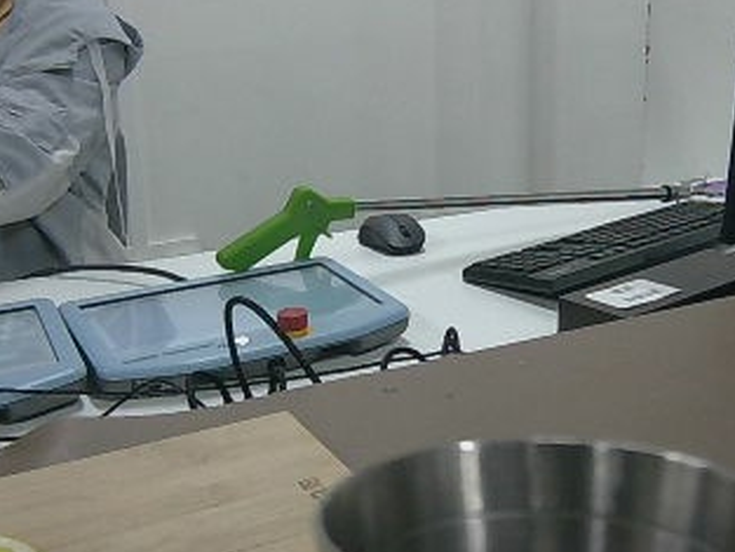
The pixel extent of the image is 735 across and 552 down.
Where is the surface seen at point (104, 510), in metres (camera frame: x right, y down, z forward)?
(-0.125, 0.112, 0.529)

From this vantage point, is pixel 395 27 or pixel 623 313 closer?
pixel 623 313

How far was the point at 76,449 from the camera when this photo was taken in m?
0.620

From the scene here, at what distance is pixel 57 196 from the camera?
1.325 m

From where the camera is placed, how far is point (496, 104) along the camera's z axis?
265.6 centimetres

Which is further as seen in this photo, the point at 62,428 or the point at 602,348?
the point at 602,348

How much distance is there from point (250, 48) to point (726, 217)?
6.419 feet

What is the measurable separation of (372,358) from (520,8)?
69.19 inches

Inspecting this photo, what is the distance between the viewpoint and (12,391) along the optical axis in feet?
2.987

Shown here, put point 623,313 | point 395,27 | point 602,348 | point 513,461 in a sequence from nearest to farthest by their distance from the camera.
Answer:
point 513,461 → point 602,348 → point 623,313 → point 395,27

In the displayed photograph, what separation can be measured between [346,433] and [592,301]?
15.31 inches

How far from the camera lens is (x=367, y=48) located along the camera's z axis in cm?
280.7

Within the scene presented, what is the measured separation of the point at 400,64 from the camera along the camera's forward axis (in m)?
2.855

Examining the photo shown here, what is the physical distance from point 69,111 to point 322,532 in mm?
1192

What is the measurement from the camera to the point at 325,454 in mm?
577

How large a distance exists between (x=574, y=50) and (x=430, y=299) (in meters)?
1.477

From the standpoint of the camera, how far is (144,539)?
1.652 feet

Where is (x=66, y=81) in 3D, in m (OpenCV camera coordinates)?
(-0.362, -0.235, 1.354)

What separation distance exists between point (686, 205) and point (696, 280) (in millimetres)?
465

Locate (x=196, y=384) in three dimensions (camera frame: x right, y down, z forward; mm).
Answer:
(-148, 94, 961)

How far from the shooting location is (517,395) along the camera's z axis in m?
0.681

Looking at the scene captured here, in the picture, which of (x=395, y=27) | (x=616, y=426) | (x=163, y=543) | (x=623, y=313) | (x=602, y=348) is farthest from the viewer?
(x=395, y=27)

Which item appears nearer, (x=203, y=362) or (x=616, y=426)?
(x=616, y=426)
